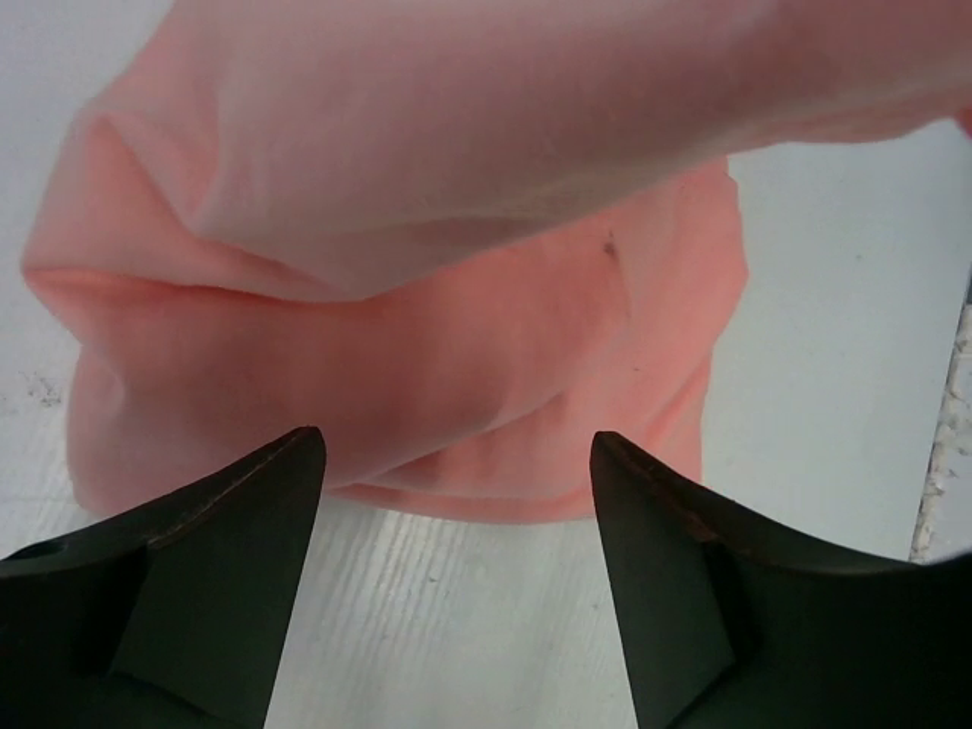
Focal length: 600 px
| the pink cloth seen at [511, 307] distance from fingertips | 5.4 cm |
